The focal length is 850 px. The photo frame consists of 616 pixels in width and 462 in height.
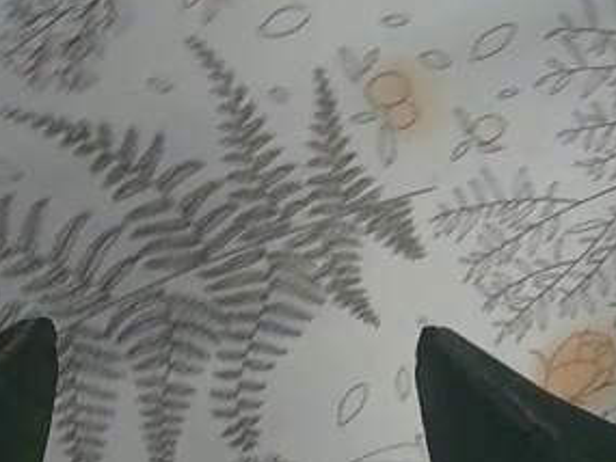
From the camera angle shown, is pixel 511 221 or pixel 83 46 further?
pixel 511 221

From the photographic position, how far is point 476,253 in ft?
0.655

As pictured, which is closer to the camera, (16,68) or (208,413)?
(16,68)

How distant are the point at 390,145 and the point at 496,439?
97 millimetres

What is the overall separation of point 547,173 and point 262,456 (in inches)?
3.79

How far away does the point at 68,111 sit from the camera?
0.594ft

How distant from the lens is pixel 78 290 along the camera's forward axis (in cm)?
19.3

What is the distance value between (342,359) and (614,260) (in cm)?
6.8

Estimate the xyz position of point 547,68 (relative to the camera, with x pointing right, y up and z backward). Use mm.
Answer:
(52, 35, -189)

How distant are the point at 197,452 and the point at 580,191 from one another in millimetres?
110

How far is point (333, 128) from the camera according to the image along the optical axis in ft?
0.617

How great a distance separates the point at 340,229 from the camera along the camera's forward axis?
0.640ft

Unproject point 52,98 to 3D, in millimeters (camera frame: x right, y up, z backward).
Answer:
(-55, 29, -180)

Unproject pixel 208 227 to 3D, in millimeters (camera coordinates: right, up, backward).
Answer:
(-23, 1, -192)

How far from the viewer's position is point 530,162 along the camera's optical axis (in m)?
0.195

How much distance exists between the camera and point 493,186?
0.195 meters

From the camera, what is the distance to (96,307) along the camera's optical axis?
0.195 metres

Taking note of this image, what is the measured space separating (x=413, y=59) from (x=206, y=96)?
45mm

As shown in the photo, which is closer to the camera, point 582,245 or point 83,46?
point 83,46

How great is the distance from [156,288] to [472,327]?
75 mm

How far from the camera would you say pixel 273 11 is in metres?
0.179
